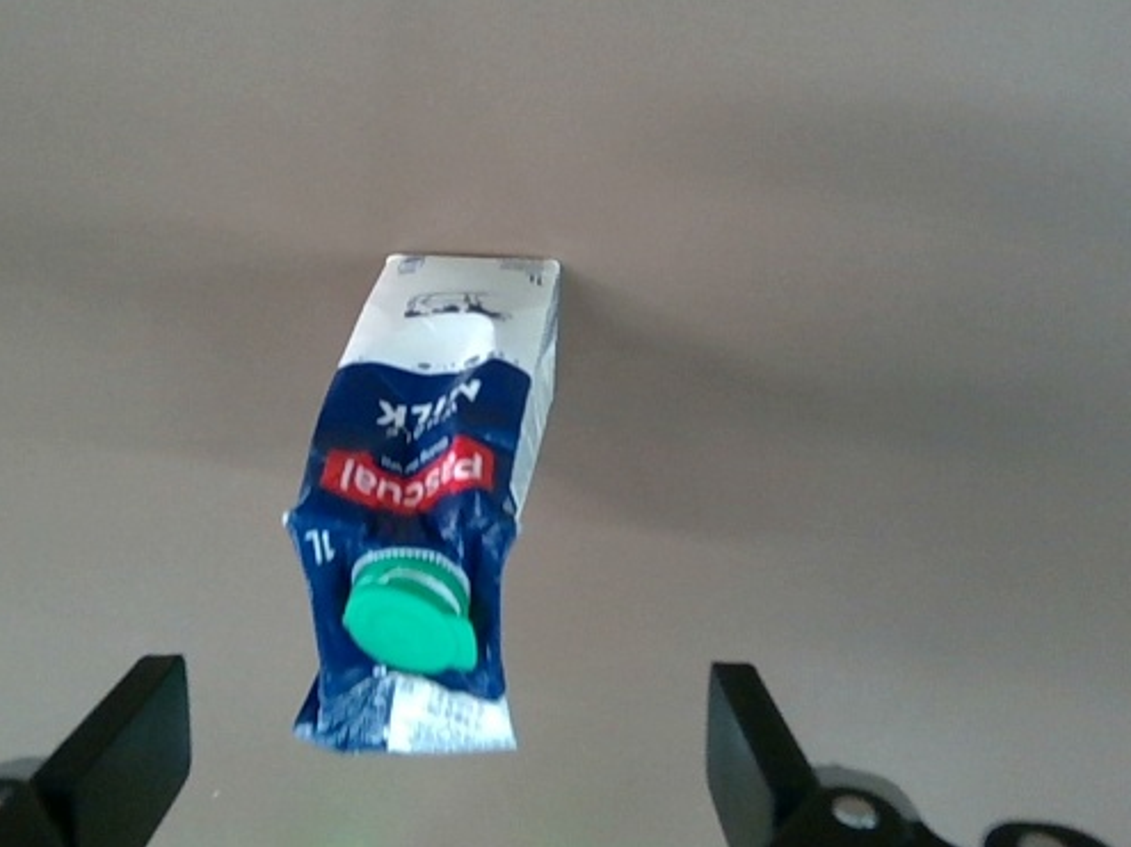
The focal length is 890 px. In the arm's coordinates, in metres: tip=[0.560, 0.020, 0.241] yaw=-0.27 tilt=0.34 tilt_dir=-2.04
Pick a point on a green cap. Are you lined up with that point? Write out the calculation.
Green cap: at (405, 619)
Going straight down, the gripper lands at: (496, 430)
Offset right in the image ≈ -0.020 m
Offset up in the image ≈ -0.026 m
Image right, in the arm's axes = (cos(yaw), sin(yaw)) = (cos(-0.27), sin(-0.27)) = (0.964, -0.267)
Image up, in the arm's axes = (-sin(yaw), cos(yaw)) = (0.267, 0.964)
Move = offset right · image right + offset up · image up = -0.020 · (0.964, -0.267) + (-0.026) · (0.267, 0.964) = (-0.026, -0.020) m
Goal = tip + move = (0.560, 0.020) + (-0.026, -0.020) = (0.534, 0.000) m
Distance to move = √((-0.026)² + (-0.020)²) = 0.033 m
Lined up (within 0.02 m)? 0.033 ≥ 0.02, so no
